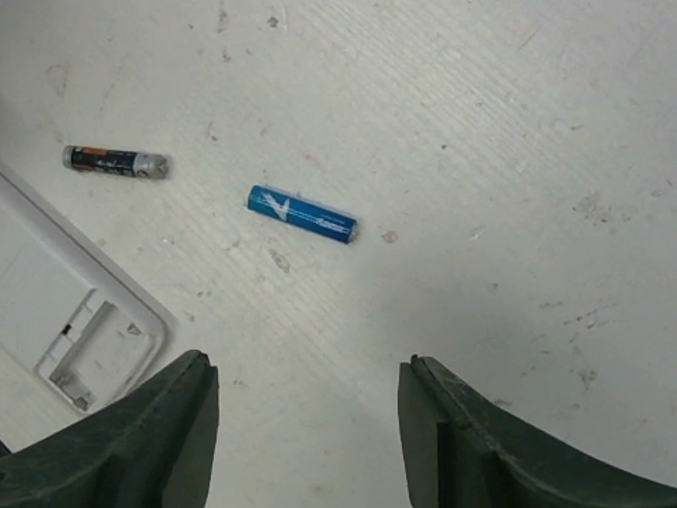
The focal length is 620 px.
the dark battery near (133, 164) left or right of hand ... Left
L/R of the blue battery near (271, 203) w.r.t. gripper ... Left
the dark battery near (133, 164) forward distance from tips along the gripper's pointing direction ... 11 cm
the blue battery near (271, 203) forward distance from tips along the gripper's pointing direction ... 10 cm
